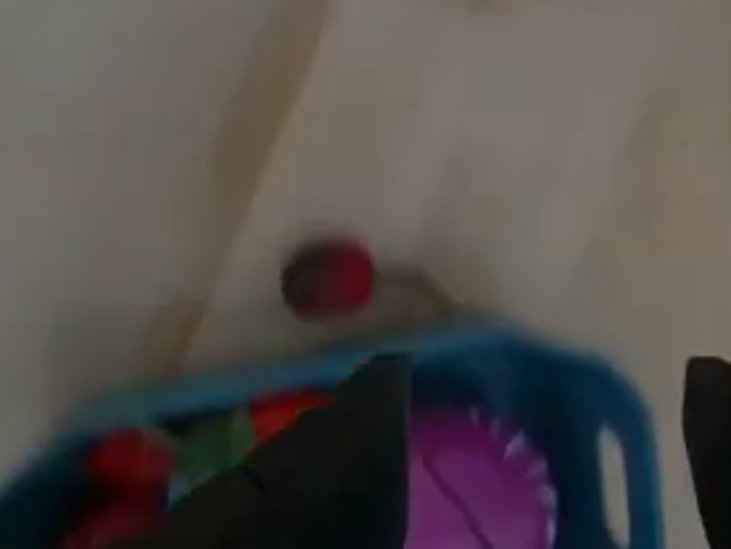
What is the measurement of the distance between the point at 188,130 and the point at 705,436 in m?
0.161

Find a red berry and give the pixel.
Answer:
(325,275)

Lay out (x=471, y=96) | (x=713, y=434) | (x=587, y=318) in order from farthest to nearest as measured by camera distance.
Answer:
(x=587, y=318)
(x=471, y=96)
(x=713, y=434)

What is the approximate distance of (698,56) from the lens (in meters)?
0.240

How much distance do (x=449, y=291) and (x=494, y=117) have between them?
0.166 ft

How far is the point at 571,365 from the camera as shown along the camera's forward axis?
0.660 feet

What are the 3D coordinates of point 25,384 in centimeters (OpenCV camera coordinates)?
(-8.6, 2.8, 23.0)

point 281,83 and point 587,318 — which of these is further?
point 587,318

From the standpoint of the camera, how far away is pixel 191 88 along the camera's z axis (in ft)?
0.717

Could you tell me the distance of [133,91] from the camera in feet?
0.710

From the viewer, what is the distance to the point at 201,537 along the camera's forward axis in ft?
0.209

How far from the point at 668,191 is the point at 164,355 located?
152 millimetres

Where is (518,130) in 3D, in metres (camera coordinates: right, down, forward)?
(0.043, -0.040, 0.236)

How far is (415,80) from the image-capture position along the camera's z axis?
0.227m

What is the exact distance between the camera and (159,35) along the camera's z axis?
0.703 ft

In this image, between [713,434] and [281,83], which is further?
[281,83]

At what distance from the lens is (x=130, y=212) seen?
0.223 m

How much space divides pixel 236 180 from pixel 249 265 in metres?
0.023
